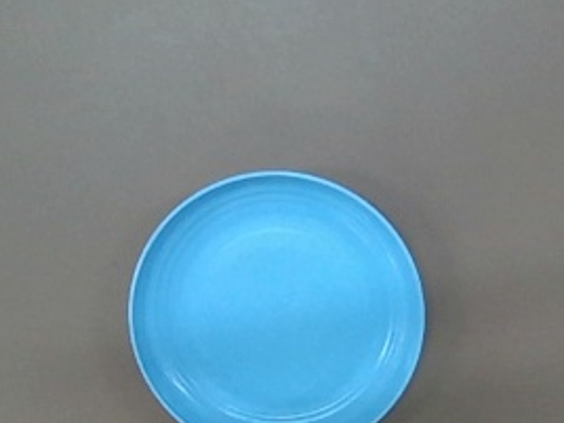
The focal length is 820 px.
The blue plate at (278,312) from the spot at (501,125), distance?
A) 19 centimetres
B) 42 centimetres

A

depth from camera for the spot at (558,57)
A) 54 centimetres
B) 31 centimetres
C) 18 centimetres

A

Find the distance between the spot at (253,129) and the camera.
A) 103 centimetres
B) 55 centimetres

B

From this vantage point, how far off is the spot at (49,179)?
A) 104 centimetres
B) 56 centimetres

B

Please compute the straight-line distance between the spot at (230,224) and the spot at (49,179).
A) 57 centimetres
B) 27 centimetres
C) 122 centimetres
D) 12 centimetres

D

Give the depth of the blue plate at (278,312) relative to the camera.
A) 83 centimetres
B) 56 centimetres

B

